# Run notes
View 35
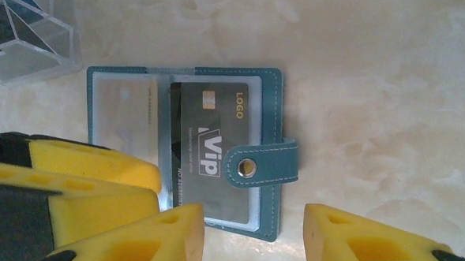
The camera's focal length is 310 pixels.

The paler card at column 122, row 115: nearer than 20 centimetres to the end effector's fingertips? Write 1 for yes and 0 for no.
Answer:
1
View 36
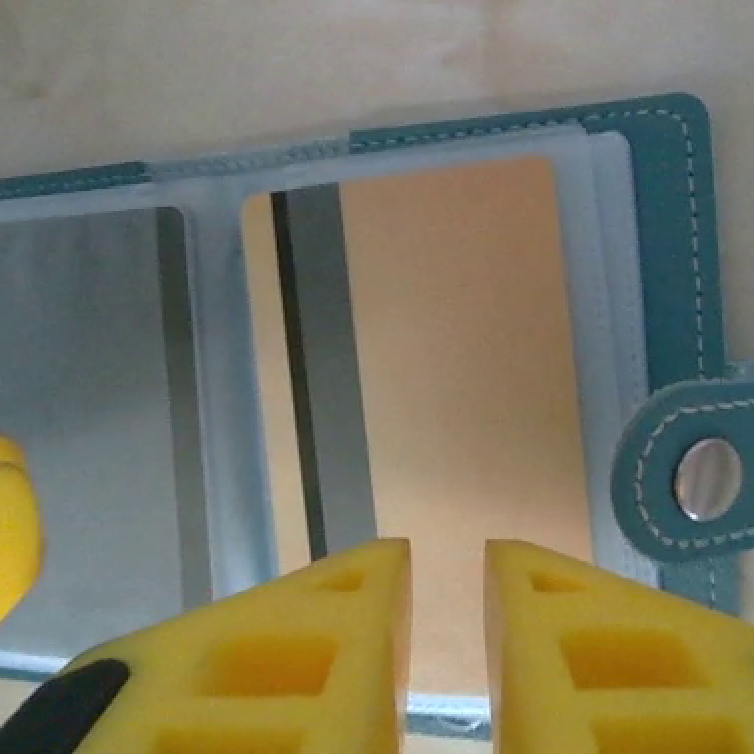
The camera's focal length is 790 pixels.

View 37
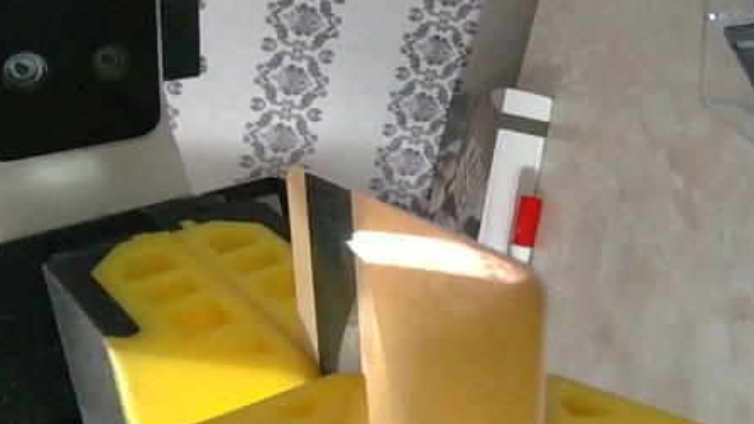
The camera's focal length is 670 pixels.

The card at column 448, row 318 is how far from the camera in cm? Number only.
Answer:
8.5
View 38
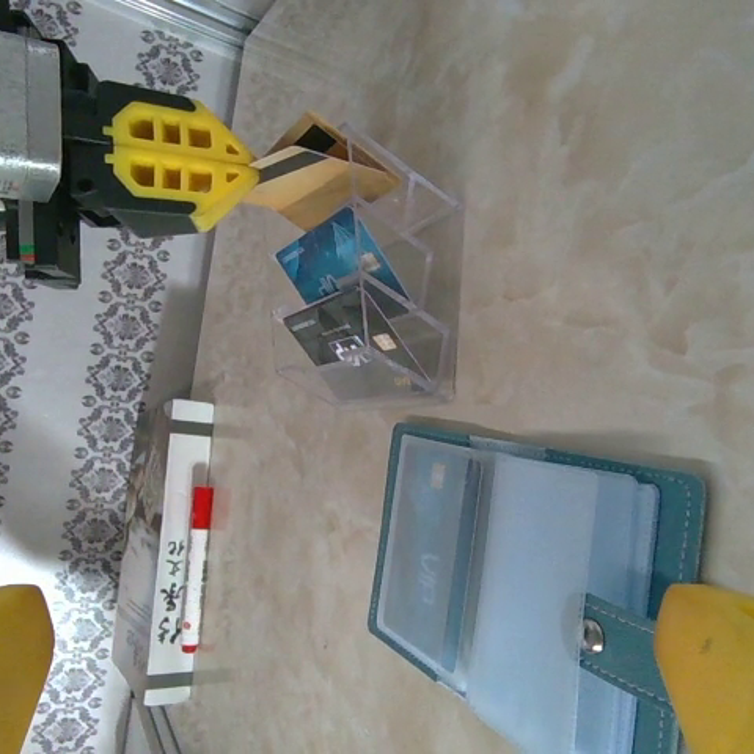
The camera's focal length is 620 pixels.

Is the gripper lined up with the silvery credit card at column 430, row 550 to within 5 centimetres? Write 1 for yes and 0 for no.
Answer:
0
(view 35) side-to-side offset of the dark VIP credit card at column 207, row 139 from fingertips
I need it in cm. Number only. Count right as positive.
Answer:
-2.8
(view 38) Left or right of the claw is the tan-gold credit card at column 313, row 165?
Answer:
left
